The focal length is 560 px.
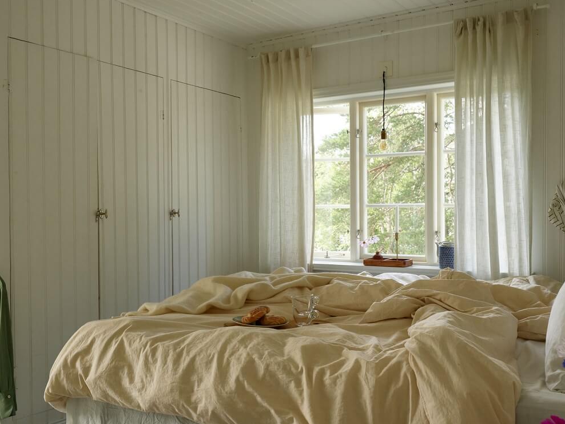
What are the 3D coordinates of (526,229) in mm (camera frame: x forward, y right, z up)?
(3528, 1557, -109)

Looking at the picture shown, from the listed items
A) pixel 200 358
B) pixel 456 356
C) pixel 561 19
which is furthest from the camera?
pixel 561 19

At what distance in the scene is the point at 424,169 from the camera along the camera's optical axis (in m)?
4.22

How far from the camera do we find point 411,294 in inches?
89.6

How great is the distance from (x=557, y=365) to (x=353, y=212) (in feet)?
9.77

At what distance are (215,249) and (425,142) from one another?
6.11 feet

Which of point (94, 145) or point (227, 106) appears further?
point (227, 106)

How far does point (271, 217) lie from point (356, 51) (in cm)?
147

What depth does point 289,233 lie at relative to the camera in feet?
14.9

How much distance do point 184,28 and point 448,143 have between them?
2.17 metres

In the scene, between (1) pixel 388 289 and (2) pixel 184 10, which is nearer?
(1) pixel 388 289

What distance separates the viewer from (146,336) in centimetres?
206

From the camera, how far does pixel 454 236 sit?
12.4 ft

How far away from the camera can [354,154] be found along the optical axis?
4.49 m

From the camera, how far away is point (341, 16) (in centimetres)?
417

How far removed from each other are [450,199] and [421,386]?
285 centimetres

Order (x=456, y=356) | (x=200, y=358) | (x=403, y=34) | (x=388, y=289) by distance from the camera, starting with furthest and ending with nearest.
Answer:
(x=403, y=34)
(x=388, y=289)
(x=200, y=358)
(x=456, y=356)

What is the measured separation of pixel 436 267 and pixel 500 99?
126cm

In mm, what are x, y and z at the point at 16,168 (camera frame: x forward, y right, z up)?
(3106, -1450, 236)

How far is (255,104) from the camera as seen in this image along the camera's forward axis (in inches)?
191

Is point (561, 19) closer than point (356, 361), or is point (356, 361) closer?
point (356, 361)

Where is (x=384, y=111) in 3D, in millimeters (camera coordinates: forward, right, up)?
(4331, 785, 777)

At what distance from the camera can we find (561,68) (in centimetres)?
350
